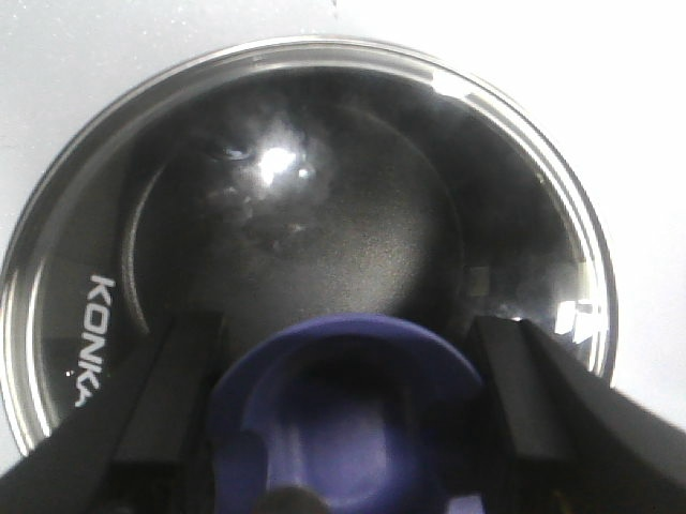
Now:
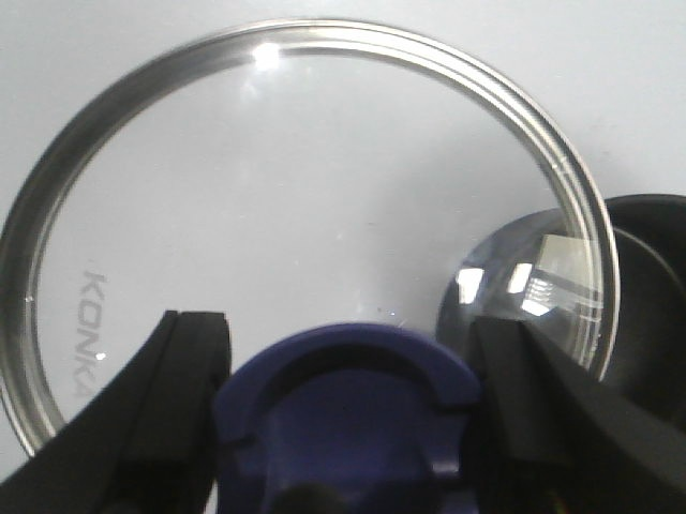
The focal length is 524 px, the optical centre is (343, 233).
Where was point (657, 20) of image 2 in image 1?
out of view
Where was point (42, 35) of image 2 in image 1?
out of view
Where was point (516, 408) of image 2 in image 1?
on the gripper
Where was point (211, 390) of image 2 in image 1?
on the gripper
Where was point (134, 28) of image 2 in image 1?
out of view
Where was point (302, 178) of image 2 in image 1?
out of view
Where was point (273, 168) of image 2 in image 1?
out of view
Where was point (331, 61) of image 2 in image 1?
out of view
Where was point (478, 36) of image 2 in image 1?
out of view
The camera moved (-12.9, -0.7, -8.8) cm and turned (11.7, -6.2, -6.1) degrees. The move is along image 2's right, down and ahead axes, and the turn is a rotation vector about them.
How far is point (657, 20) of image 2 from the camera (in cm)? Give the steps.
Same point in image 1: out of view, so can't triangulate
Estimated depth: about 31.0 cm
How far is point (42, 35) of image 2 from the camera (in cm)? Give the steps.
Same point in image 1: out of view, so can't triangulate
Estimated depth: about 30.8 cm
